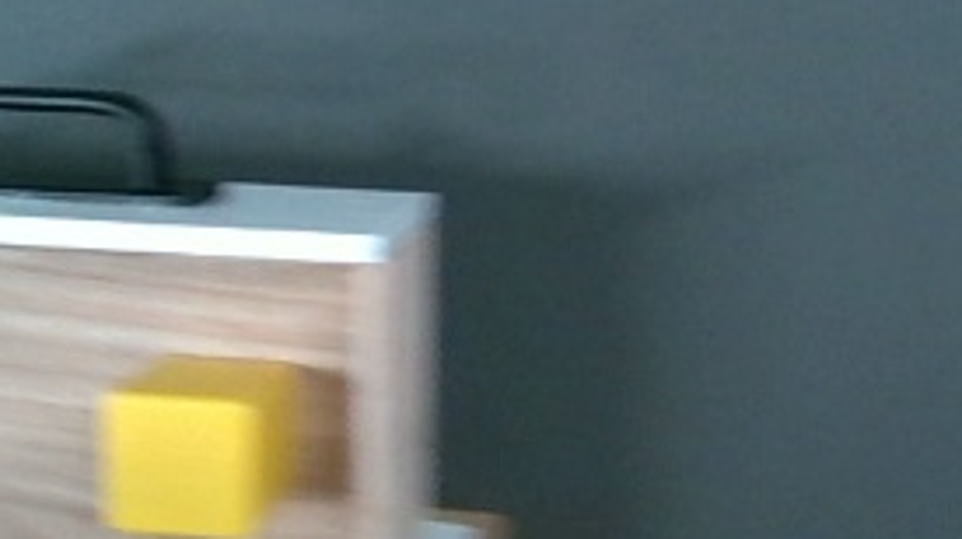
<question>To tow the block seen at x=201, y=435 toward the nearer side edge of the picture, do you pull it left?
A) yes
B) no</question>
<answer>A) yes</answer>
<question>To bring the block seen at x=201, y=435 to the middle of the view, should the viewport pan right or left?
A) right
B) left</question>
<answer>B) left</answer>
